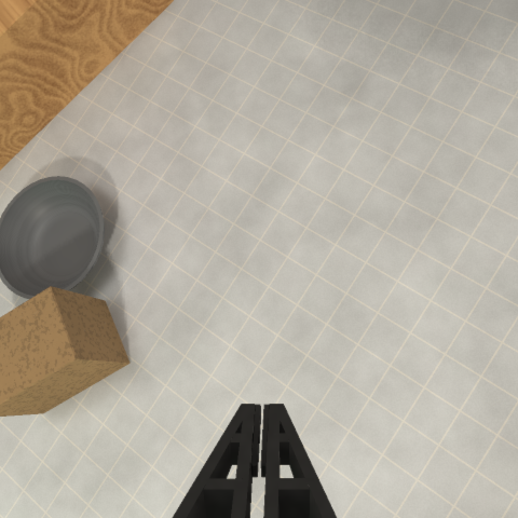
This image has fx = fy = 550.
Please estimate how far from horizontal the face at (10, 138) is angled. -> ~90°
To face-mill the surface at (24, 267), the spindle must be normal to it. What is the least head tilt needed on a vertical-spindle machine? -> ~46°
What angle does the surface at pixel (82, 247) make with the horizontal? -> ~0°
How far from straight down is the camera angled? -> ~22°
